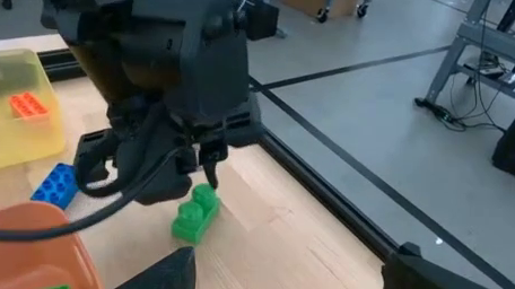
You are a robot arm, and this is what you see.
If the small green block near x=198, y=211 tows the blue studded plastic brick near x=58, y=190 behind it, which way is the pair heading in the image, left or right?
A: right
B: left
A

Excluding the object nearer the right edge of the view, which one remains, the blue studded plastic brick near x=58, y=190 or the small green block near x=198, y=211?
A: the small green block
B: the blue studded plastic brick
B

